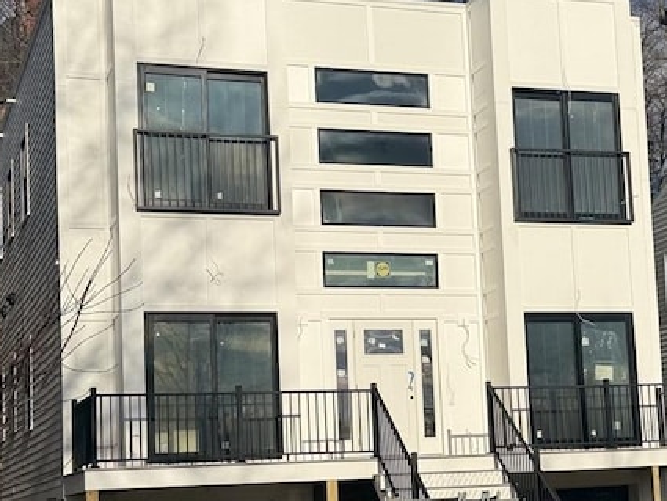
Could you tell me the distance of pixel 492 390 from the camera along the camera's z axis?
63.9ft

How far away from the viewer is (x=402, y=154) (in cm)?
2063

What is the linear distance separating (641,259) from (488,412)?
344 centimetres

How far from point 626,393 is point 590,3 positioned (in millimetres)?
5757

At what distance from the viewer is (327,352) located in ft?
65.0

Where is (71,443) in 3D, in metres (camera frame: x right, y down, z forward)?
(-3.40, 2.51, 18.93)

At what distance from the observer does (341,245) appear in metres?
20.1

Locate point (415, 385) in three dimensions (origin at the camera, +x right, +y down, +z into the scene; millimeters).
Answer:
(1138, 1883, 20112)

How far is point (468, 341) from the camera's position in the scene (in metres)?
20.5

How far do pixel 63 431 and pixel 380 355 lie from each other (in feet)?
14.4

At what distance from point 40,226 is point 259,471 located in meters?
5.83

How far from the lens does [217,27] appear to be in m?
19.5

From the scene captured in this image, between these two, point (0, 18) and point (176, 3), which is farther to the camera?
point (0, 18)

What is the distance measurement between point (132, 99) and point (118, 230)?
67.9 inches

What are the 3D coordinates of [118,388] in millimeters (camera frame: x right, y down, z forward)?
(-2742, 1764, 18574)

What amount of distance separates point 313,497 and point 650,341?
17.7ft

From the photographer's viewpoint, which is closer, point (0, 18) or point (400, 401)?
point (400, 401)

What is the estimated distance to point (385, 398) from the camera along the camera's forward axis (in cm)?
1993

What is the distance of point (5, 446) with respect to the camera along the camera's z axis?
25.8 metres

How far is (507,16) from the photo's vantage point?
2074 centimetres
